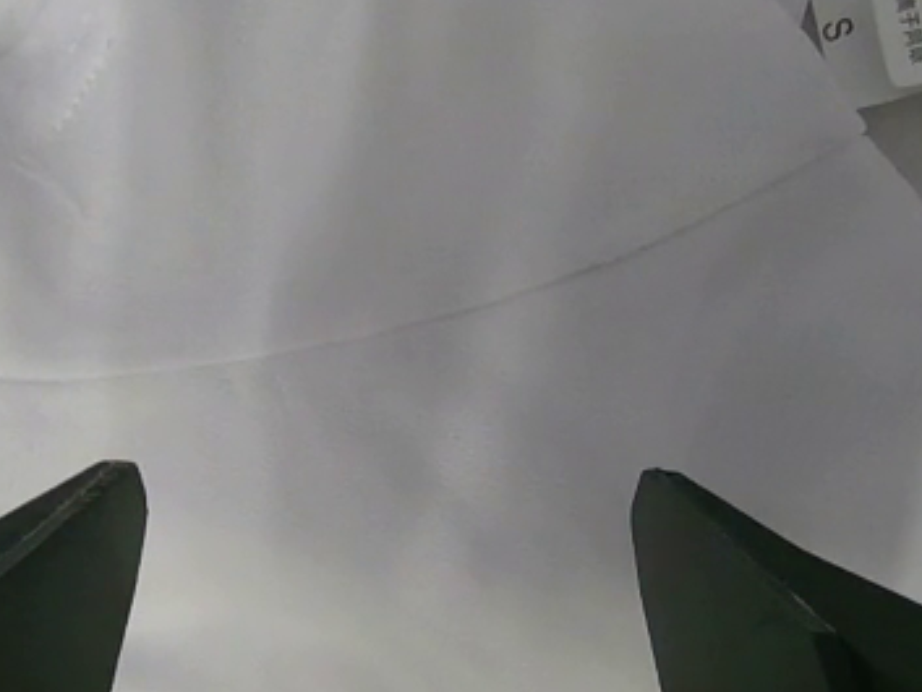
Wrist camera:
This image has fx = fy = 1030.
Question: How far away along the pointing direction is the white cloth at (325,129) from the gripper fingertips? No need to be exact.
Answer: 3 in

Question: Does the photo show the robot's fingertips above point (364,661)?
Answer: yes

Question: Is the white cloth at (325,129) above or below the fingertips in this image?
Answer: above

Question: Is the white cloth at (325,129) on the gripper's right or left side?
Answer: left

